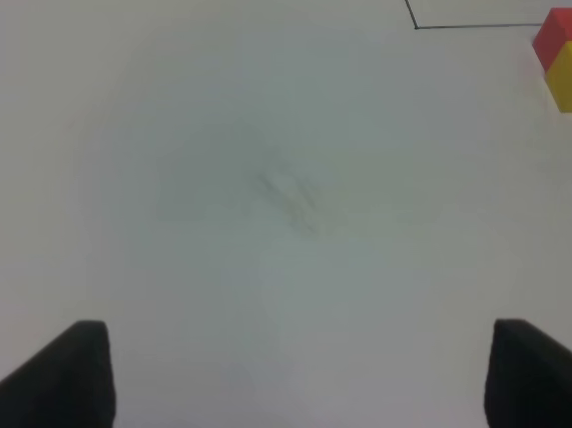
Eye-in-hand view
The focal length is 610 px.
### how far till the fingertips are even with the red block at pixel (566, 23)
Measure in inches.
About 13.7 in

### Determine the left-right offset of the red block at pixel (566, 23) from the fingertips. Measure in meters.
Right 0.196 m

